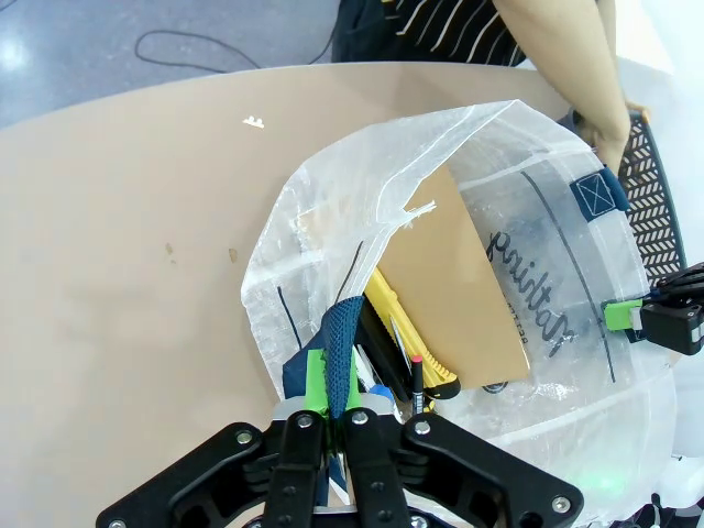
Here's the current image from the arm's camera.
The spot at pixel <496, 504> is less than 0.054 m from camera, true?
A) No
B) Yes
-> A
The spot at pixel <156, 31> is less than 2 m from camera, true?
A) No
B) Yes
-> B
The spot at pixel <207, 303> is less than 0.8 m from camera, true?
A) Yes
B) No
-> A
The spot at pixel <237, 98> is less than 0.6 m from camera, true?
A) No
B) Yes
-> B
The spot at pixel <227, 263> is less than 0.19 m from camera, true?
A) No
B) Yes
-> A
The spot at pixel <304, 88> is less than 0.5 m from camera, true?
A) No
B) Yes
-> B
